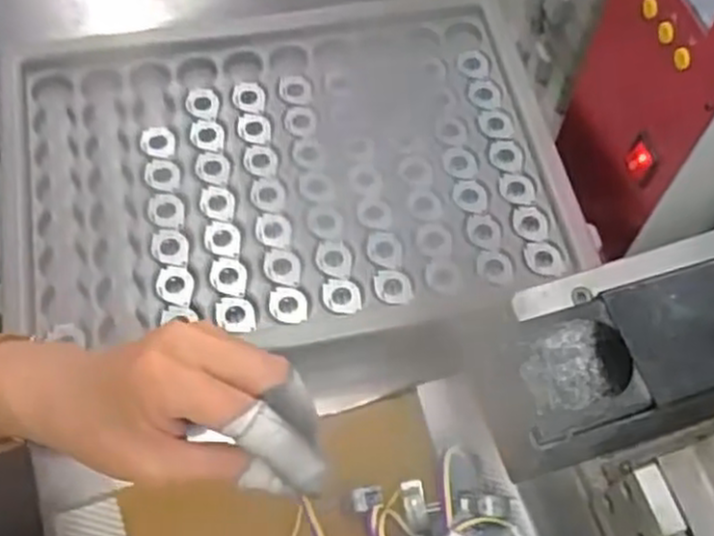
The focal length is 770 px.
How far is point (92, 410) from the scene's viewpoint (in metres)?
0.305

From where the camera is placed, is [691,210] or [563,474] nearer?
[563,474]

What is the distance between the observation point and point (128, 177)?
56.7cm

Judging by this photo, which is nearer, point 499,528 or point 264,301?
point 499,528

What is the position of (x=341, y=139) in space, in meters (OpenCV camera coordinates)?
(-0.011, -0.098, 0.595)

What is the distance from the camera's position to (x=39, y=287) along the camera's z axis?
52.9 centimetres

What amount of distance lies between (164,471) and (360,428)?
6.95 inches

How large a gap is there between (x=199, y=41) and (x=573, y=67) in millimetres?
294

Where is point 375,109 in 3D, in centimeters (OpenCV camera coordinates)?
(1.5, -12.4, 61.1)

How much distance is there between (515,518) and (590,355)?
12.5 centimetres

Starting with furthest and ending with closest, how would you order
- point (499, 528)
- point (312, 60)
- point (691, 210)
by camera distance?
point (312, 60), point (691, 210), point (499, 528)

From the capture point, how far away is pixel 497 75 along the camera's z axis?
62.3 centimetres

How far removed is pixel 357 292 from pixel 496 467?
15.1 centimetres

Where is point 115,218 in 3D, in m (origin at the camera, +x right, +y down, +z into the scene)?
(-0.174, -0.035, 0.566)

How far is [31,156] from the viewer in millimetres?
563

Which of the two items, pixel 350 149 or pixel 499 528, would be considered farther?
pixel 350 149

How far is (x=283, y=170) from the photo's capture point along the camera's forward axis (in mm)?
578

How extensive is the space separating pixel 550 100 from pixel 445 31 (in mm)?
109

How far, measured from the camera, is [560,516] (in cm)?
43.0

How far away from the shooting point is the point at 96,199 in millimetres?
567

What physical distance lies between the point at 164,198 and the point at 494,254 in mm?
239

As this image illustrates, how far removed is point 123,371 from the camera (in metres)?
0.296

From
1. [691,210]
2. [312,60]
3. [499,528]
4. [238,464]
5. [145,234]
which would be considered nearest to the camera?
[238,464]
